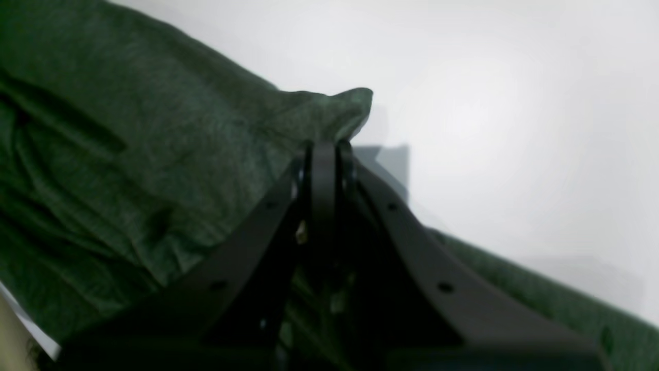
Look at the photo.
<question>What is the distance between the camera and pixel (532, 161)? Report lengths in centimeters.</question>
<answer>10.1 cm or so.</answer>
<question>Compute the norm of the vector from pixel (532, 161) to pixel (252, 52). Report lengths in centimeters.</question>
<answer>roughly 12.4 cm</answer>
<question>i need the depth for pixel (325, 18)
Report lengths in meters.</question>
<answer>Depth: 0.117 m.</answer>
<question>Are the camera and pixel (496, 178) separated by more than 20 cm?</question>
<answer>no</answer>
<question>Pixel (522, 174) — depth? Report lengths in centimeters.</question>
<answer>10.3 cm.</answer>
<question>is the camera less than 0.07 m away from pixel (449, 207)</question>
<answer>no</answer>
